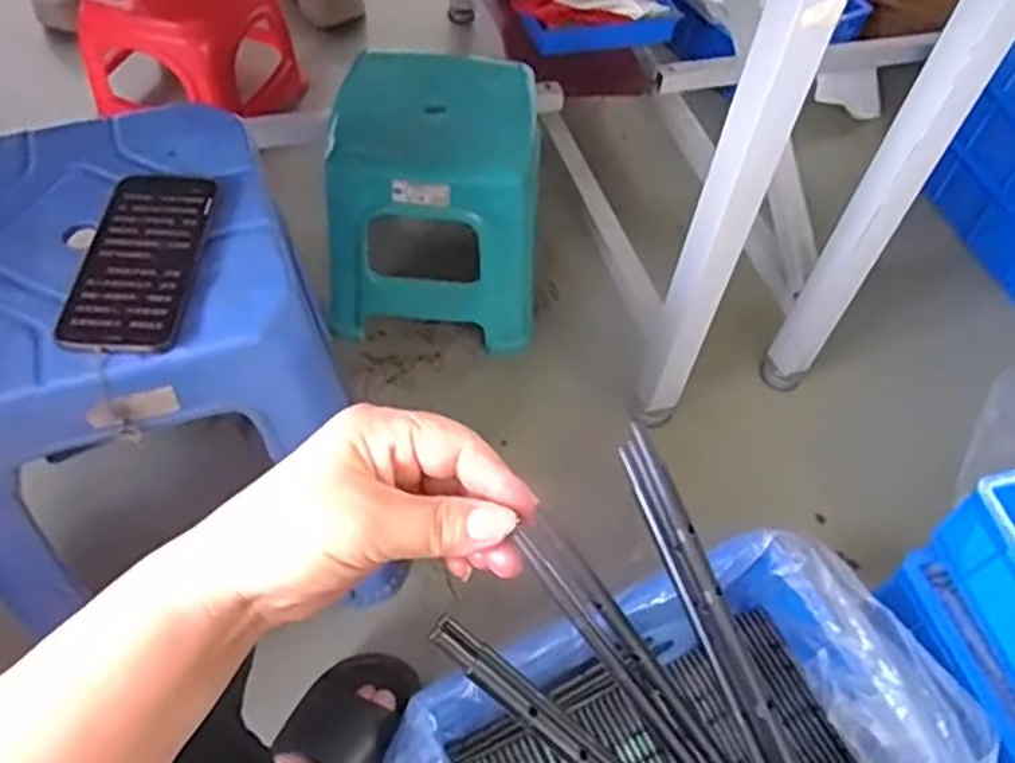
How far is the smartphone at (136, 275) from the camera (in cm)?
57.1
